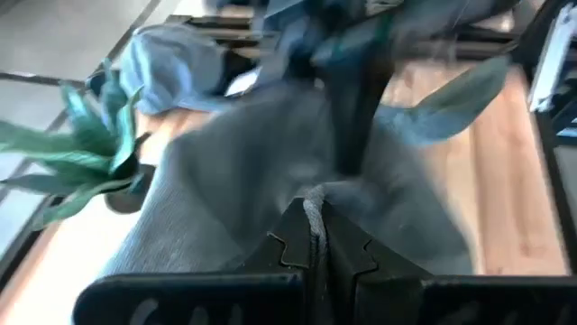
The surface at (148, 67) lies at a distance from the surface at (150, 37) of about 5.3 centimetres.
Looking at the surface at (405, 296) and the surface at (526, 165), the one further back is the surface at (526, 165).
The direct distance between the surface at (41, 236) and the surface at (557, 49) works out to 85.5 centimetres.
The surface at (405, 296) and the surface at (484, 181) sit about 46.6 centimetres from each other.
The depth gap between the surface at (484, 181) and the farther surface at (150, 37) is 7.8 centimetres.
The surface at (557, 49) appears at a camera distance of 45.0 centimetres.
